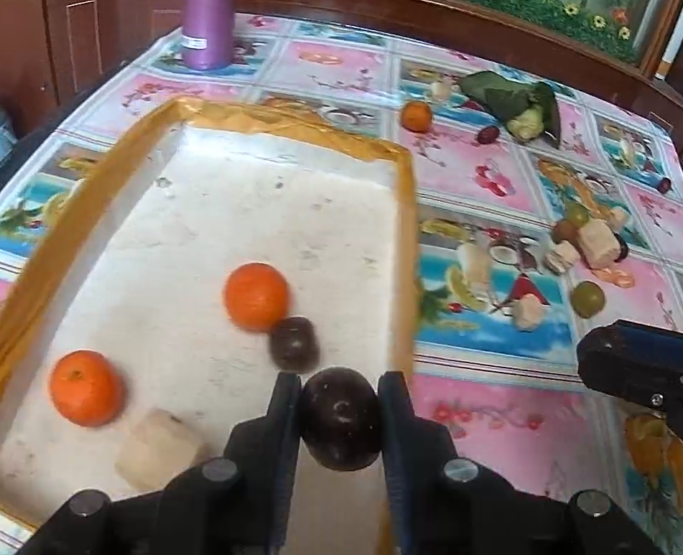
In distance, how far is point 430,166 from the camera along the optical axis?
376mm

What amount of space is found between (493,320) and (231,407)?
167 millimetres

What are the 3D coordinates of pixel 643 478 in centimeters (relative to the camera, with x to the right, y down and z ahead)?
(18.4, 12.3, 20.2)

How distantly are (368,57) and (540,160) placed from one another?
25.3 cm

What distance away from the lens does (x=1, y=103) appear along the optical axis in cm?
118.1

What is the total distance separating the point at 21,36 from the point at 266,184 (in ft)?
4.62

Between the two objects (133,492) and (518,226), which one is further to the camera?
(518,226)

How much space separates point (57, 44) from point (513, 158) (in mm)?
1420

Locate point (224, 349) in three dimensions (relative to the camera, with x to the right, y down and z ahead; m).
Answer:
(-0.060, 0.037, 0.221)

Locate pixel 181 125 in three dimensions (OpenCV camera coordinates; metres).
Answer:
(-0.121, -0.115, 0.305)

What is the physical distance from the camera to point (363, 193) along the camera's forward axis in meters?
0.32

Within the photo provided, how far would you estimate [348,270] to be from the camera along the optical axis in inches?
10.72

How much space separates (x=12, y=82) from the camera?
1.13 m

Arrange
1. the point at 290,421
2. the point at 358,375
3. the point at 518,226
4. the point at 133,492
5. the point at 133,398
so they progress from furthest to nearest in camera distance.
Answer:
the point at 518,226, the point at 133,398, the point at 133,492, the point at 358,375, the point at 290,421

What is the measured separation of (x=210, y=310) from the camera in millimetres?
235

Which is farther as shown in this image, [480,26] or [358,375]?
[480,26]

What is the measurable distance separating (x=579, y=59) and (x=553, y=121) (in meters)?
1.00

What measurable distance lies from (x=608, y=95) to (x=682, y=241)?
1.12 metres

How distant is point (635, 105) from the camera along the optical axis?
3.944ft

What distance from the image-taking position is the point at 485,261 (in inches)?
11.96

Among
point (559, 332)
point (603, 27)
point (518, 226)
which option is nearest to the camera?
point (559, 332)

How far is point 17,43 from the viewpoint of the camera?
3.337 ft

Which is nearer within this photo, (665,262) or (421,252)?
(421,252)
